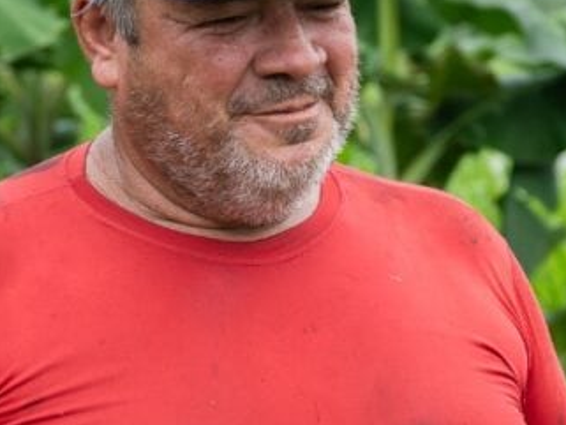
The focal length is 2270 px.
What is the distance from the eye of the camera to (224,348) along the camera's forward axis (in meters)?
2.22

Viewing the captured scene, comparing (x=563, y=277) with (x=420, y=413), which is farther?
(x=563, y=277)

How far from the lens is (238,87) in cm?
220

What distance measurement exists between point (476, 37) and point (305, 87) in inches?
229

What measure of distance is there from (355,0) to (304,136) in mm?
5280

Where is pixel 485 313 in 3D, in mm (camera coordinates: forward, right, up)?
(2407, 215, -107)

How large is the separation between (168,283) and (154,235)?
0.06 metres

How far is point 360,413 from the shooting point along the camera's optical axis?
7.35 feet

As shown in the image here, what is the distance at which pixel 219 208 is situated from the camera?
225 centimetres

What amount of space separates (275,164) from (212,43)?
13cm

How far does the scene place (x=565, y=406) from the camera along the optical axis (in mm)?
2517

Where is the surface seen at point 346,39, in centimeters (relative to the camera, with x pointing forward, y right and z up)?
(226, 6, 17)

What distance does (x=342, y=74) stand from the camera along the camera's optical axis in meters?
2.26

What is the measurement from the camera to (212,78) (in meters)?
2.20

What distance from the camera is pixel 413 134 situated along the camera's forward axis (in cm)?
768

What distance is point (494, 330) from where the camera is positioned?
2.40 m

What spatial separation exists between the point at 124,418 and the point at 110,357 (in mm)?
67

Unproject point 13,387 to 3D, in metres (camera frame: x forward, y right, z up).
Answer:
(2.17, -0.26, -0.17)

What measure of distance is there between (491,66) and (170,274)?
6.23 meters
